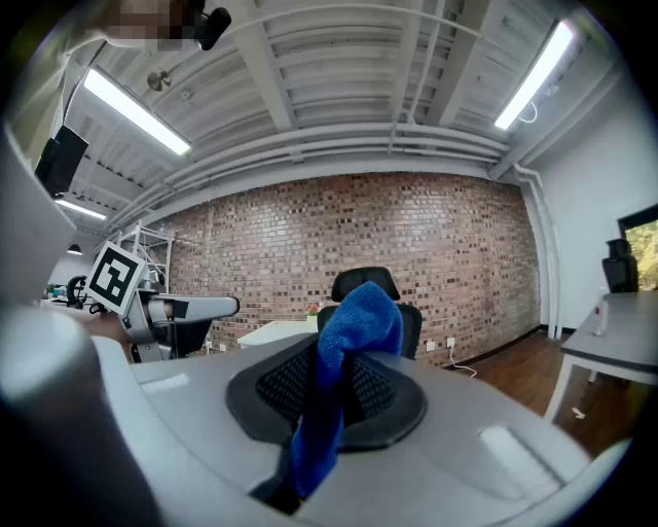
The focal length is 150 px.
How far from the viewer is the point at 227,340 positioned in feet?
5.094

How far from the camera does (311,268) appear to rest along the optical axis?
62.69 inches

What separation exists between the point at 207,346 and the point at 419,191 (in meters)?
3.296

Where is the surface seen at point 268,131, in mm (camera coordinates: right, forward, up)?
(-726, 1518, 1533)

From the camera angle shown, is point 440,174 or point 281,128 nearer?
point 281,128

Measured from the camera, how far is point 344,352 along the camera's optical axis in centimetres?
9.4

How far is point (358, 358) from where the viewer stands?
3.41 inches

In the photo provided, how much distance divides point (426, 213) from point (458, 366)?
5.934 ft

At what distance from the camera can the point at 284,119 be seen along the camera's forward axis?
1222mm

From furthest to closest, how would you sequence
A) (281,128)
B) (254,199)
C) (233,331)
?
(254,199) > (233,331) > (281,128)

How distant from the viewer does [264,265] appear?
1.648 metres

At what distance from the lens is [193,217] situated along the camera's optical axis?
1902 mm

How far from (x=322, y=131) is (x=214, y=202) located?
176.1 centimetres

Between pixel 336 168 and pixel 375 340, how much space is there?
6.598 feet

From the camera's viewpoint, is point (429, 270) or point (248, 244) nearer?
point (429, 270)

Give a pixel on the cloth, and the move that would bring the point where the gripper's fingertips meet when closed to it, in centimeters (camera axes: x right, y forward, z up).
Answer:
(362, 321), offset (2.9, -0.9, 1.1)

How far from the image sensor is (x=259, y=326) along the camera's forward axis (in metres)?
1.545

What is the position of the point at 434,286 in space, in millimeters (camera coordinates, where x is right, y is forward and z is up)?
(1108, 1437, -307)
